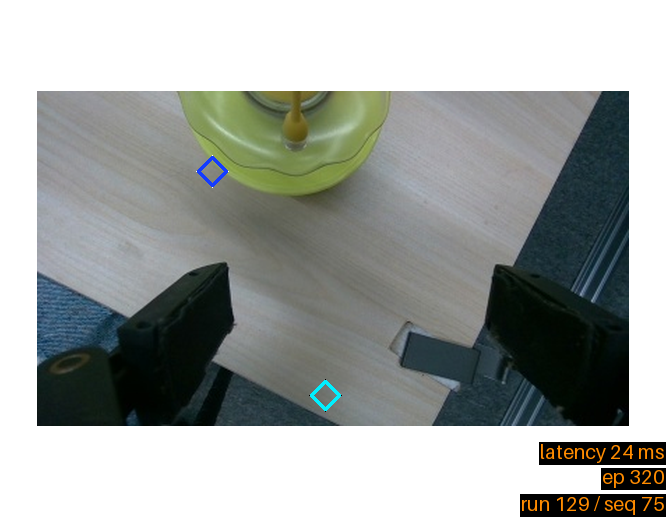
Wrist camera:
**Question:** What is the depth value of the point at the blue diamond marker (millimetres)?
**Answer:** Around 165 mm.

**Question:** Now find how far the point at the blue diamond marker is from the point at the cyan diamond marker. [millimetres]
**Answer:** Around 139 mm.

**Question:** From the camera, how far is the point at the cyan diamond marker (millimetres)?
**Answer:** Around 170 mm.

